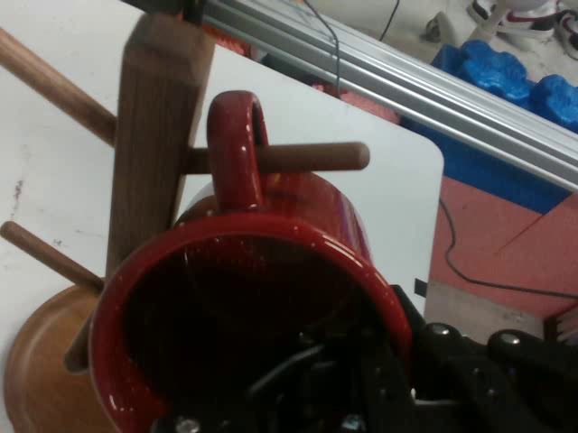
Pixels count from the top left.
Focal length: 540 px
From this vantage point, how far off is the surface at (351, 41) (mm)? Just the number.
827
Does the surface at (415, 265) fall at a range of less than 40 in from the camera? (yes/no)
yes
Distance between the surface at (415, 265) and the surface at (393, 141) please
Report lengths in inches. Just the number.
6.6
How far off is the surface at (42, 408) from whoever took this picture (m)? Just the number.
0.374
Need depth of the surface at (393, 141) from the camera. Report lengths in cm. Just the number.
64.8
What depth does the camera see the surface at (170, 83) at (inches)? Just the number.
6.0
